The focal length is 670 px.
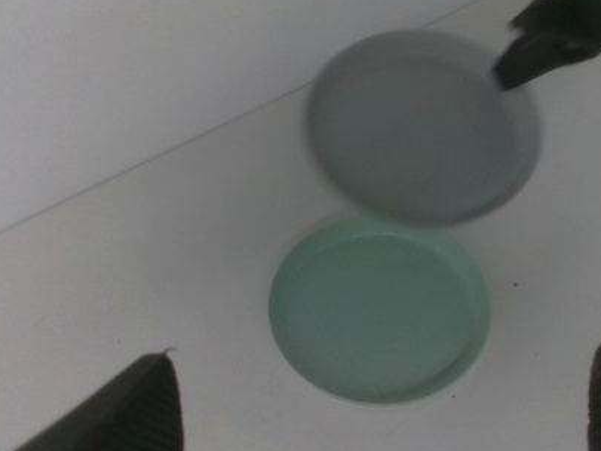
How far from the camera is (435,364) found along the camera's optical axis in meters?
0.547

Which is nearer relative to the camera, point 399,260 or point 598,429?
point 598,429

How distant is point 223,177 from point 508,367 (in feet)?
1.130

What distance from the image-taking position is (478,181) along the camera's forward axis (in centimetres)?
50.1

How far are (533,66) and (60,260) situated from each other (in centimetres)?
45.3

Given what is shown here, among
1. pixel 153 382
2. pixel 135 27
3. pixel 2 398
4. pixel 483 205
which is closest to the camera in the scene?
pixel 153 382

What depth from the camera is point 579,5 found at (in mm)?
427

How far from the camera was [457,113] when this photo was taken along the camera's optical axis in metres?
0.513

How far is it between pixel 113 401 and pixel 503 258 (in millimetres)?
550

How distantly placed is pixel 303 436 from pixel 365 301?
0.132 metres

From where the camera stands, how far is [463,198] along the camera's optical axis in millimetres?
495

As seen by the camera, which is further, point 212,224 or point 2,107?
point 212,224

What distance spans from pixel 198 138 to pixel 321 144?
268 mm

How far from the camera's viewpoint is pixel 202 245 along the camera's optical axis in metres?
0.653

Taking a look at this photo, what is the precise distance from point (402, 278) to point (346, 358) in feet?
0.312

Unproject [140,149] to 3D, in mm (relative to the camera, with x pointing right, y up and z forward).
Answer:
(-162, 78, 703)

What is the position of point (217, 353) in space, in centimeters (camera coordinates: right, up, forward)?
(-6.9, -10.8, 57.5)

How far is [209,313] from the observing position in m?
0.602

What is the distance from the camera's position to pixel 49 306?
61.9 centimetres

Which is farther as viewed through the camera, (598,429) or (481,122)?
(481,122)

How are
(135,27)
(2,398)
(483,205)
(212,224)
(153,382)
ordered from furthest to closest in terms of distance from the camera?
(212,224) → (135,27) → (2,398) → (483,205) → (153,382)

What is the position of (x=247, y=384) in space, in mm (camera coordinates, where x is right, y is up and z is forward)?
(-43, -130, 552)

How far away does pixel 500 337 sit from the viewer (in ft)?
1.824
